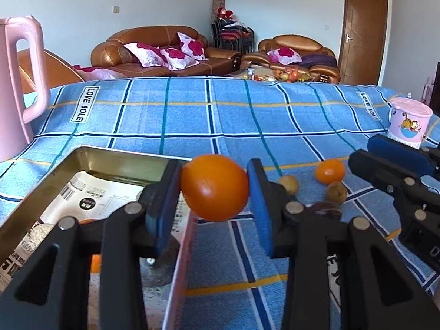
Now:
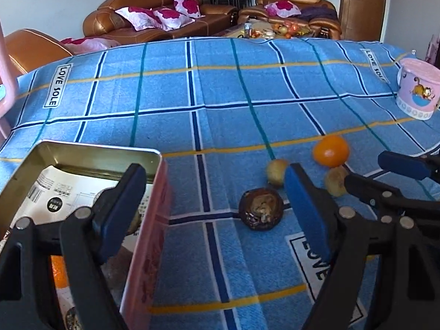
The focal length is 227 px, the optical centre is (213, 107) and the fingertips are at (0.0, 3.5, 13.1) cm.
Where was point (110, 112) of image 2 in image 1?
[137, 133]
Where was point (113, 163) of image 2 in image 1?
[149, 171]
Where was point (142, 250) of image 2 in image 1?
[185, 243]
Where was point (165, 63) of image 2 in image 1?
[187, 96]
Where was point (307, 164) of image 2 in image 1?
[310, 182]
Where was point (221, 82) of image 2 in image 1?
[236, 116]
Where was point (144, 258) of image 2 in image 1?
[186, 249]
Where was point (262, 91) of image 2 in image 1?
[271, 125]
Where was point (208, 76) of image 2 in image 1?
[225, 110]
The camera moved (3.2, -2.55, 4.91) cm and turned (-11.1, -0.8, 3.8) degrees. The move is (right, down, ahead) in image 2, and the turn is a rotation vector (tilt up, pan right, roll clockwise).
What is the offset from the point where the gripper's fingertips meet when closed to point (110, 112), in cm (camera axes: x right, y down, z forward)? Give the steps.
Match in image 1: (137, 133)
Lens distortion: too large to triangulate
Depth: about 29.4 cm
Right of the camera: about -14.5 cm
Down from the camera: about 0.7 cm
From the fingertips = (right, down, depth) - fingertips = (-14.5, 0.7, 29.4) - (0.0, 3.5, 13.1) = (-14.5, -2.8, 16.3) cm
Between the fingers? no
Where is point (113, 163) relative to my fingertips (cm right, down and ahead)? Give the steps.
Match in image 1: (149, 171)
Lens distortion: too large to triangulate
Depth: about 19.8 cm
Right of the camera: about -9.6 cm
Down from the camera: about 5.4 cm
From the fingertips = (right, down, depth) - fingertips = (-9.6, 5.4, 19.8) - (0.0, 3.5, 13.1) = (-9.6, 1.9, 6.7) cm
Between the fingers? no
